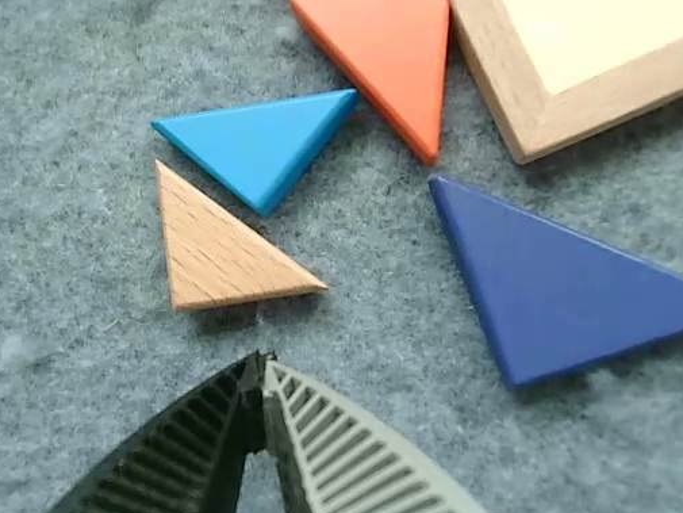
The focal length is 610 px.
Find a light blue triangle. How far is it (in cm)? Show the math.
Position in the image: (256, 145)
Edges: (254, 105), (271, 212)
Apparent size = sqrt((271 - 254)^2 + (212 - 105)^2) = 108 px
Real size ≈ 2.4 cm
Depth = focal length * real size / apparent size = 610 * 2.4 / 108 = 13.6 cm
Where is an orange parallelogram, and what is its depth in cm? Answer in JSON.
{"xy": [386, 25], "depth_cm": 13.2}
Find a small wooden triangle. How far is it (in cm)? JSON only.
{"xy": [218, 247], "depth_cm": 13.3}
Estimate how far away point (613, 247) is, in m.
0.130
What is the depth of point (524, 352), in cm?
12.2
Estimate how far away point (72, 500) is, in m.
0.084
